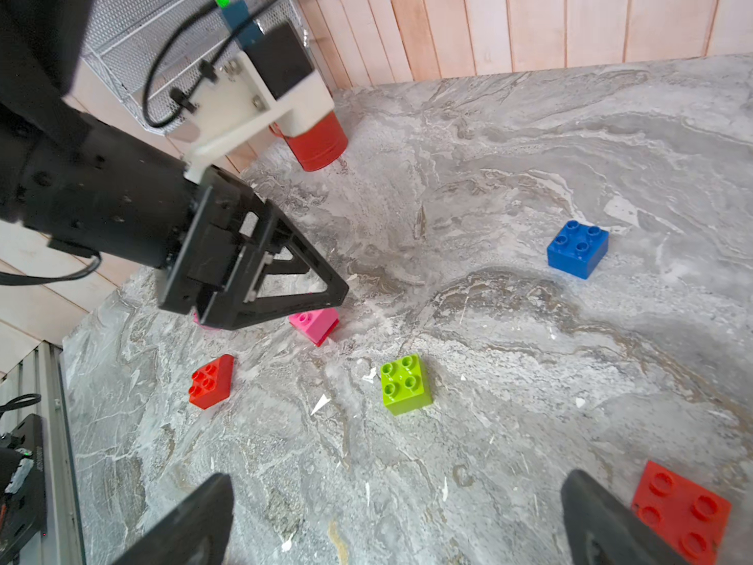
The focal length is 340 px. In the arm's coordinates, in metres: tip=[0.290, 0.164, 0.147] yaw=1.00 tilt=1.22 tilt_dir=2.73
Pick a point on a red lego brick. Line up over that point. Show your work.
Red lego brick: pixel (683, 511)
Spot straight below the gripper: (498, 559)
Offset right in the picture ~ 0.091 m
Offset up in the picture ~ 0.012 m
Picture right, in the arm's axes = (cos(yaw), sin(yaw)) = (cos(1.00), sin(1.00)) = (0.540, 0.841)
Picture up, in the arm's axes = (-sin(yaw), cos(yaw)) = (-0.841, 0.540)
Move = offset right * picture right + offset up * picture up = 0.091 * (0.540, 0.841) + 0.012 * (-0.841, 0.540) = (0.039, 0.083) m
Target = tip + move = (0.290, 0.164) + (0.039, 0.083) = (0.329, 0.247) m
Distance to move = sqrt(0.039**2 + 0.083**2) = 0.092 m
Lined up before the move (within 0.02 m)? 0.092 >= 0.02, so no
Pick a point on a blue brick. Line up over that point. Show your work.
Blue brick: pixel (578, 248)
Spot straight below the gripper: (498, 559)
Offset right in the picture ~ 0.096 m
Offset up in the picture ~ 0.173 m
Picture right, in the arm's axes = (cos(yaw), sin(yaw)) = (cos(1.00), sin(1.00)) = (0.540, 0.841)
Picture up, in the arm's axes = (-sin(yaw), cos(yaw)) = (-0.841, 0.540)
Move = offset right * picture right + offset up * picture up = 0.096 * (0.540, 0.841) + 0.173 * (-0.841, 0.540) = (-0.094, 0.174) m
Target = tip + move = (0.290, 0.164) + (-0.094, 0.174) = (0.196, 0.338) m
Distance to move = sqrt((-0.094)**2 + 0.174**2) = 0.198 m
Lined up before the move (within 0.02 m)? 0.198 >= 0.02, so no
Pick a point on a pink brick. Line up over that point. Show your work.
Pink brick: pixel (315, 323)
Spot straight below the gripper: (498, 559)
Offset right in the picture ~ -0.138 m
Offset up in the picture ~ 0.174 m
Picture right, in the arm's axes = (cos(yaw), sin(yaw)) = (cos(1.00), sin(1.00)) = (0.540, 0.841)
Picture up, in the arm's axes = (-sin(yaw), cos(yaw)) = (-0.841, 0.540)
Move = offset right * picture right + offset up * picture up = -0.138 * (0.540, 0.841) + 0.174 * (-0.841, 0.540) = (-0.221, -0.022) m
Target = tip + move = (0.290, 0.164) + (-0.221, -0.022) = (0.069, 0.142) m
Distance to move = sqrt((-0.221)**2 + (-0.022)**2) = 0.222 m
Lined up before the move (within 0.02 m)? 0.222 >= 0.02, so no
